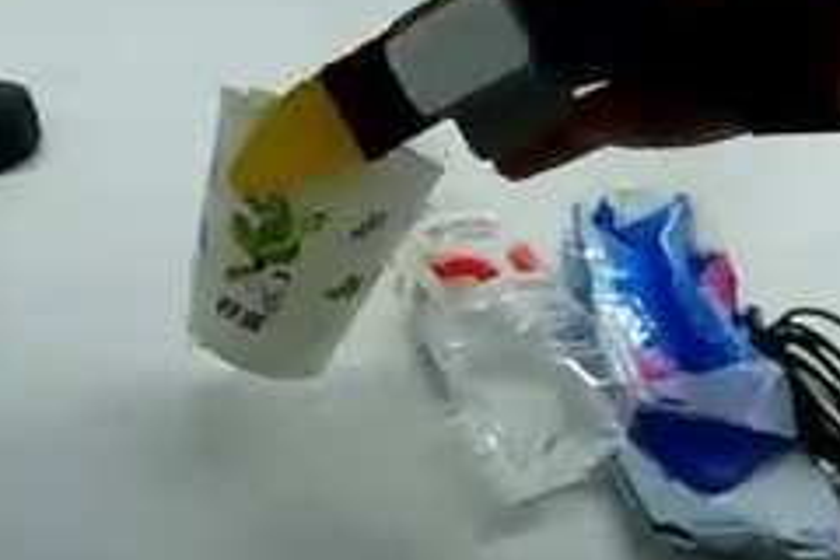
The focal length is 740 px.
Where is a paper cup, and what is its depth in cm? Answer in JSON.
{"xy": [285, 271], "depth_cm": 22.0}
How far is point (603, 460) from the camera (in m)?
0.285
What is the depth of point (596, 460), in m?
0.283
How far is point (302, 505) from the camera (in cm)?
24.5
